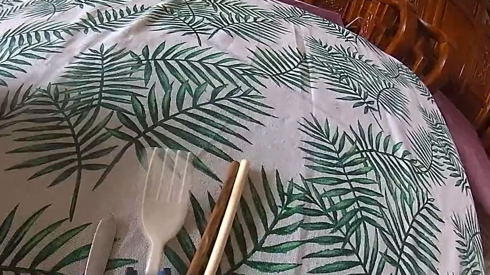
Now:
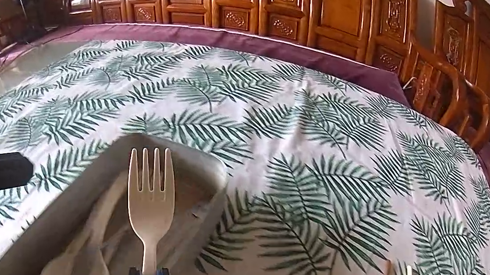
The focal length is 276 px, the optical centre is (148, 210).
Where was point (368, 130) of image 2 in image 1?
[257, 27]
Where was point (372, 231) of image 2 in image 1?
[213, 122]
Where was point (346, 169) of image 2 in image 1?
[195, 54]
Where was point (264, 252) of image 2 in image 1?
[16, 148]
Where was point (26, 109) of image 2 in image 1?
out of view
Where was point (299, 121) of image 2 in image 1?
[150, 15]
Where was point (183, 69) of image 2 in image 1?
out of view
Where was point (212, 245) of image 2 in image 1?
out of view
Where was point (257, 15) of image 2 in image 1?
out of view
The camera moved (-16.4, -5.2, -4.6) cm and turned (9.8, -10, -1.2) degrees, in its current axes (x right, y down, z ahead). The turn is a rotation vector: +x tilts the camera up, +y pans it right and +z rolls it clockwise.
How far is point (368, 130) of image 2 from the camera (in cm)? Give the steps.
In image 1: (257, 27)
Lens distortion: too large to triangulate
Depth ≈ 32.2 cm
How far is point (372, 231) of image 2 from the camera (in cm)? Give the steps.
In image 1: (213, 122)
Lens distortion: too large to triangulate
Depth ≈ 22.3 cm
